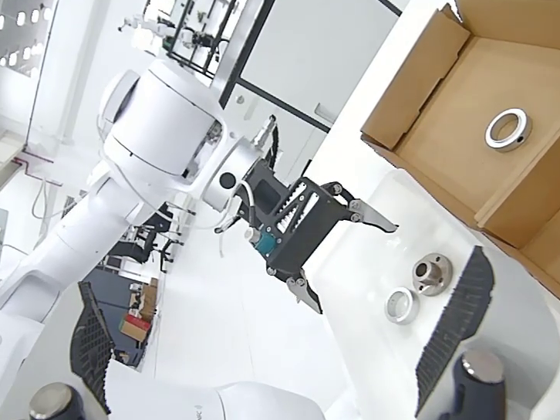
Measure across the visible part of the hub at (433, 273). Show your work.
Real size ~ 5.4 cm
Edges: (433, 253), (433, 296)
Size in pixels = 296 - 253 = 43 px
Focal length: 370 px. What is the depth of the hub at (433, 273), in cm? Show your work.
Distance from the camera = focal length * real size / size in pixels = 370 * 5.4 / 43 = 46.5 cm
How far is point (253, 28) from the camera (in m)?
0.917
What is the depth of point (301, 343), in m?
1.993
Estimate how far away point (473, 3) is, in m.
0.479
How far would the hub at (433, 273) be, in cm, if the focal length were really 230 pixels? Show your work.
Distance from the camera = focal length * real size / size in pixels = 230 * 5.4 / 43 = 28.9 cm
